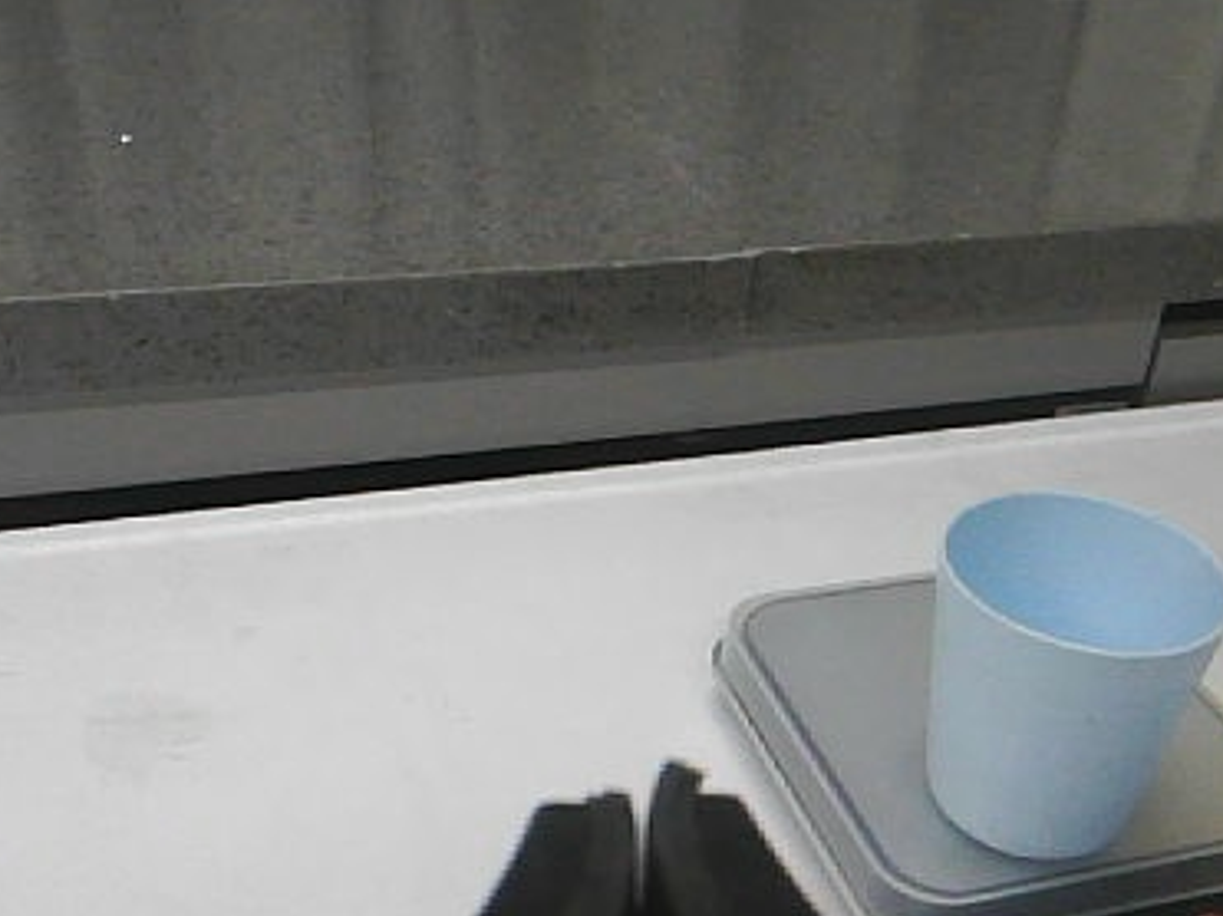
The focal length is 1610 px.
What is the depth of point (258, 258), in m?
0.614
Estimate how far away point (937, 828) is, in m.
0.463
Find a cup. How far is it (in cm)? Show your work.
Location: (1082, 604)
Edges: (995, 849), (1111, 502)
Span in pixels = sqrt((1111 - 995)^2 + (849 - 502)^2) = 366 px
Actual span: about 10.2 cm
Depth = focal length * actual span / span in pixels = 1610 * 10.2 / 366 = 44.9 cm
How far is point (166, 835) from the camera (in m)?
0.491
